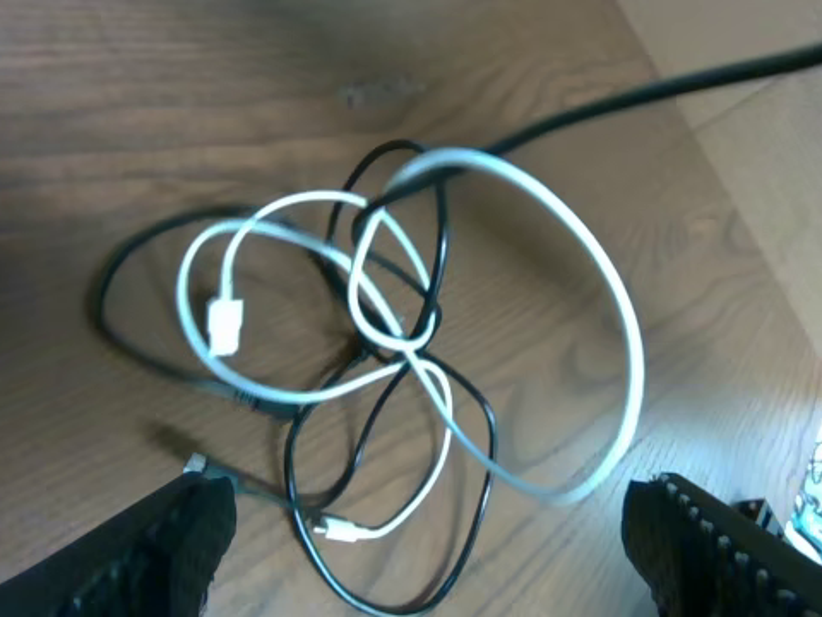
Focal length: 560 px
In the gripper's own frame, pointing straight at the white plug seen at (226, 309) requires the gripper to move down.
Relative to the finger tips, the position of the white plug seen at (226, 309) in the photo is higher.
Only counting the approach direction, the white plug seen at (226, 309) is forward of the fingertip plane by 0.163 m.
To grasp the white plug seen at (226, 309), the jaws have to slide left.
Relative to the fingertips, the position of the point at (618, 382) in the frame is higher.
